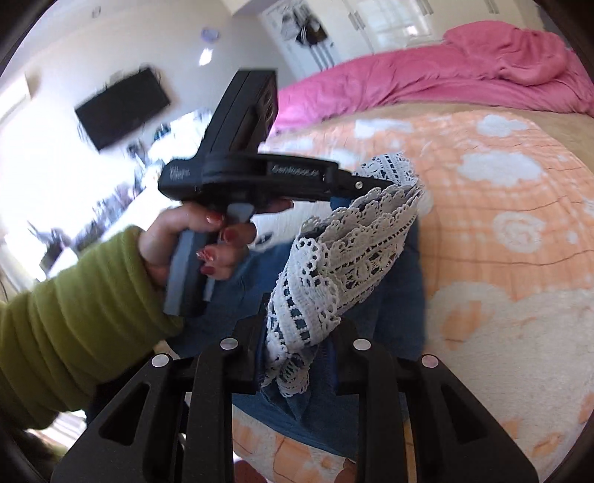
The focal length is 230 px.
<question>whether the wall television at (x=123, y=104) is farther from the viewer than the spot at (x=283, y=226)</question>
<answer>Yes</answer>
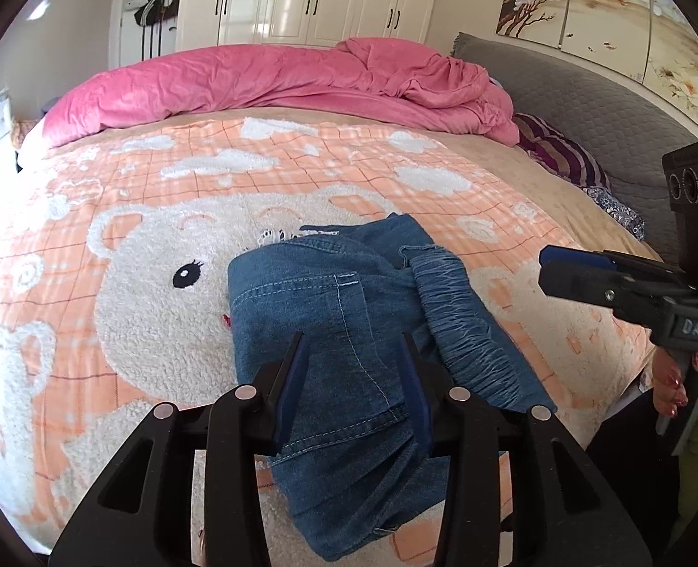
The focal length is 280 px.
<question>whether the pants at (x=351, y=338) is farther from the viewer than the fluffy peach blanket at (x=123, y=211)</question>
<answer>No</answer>
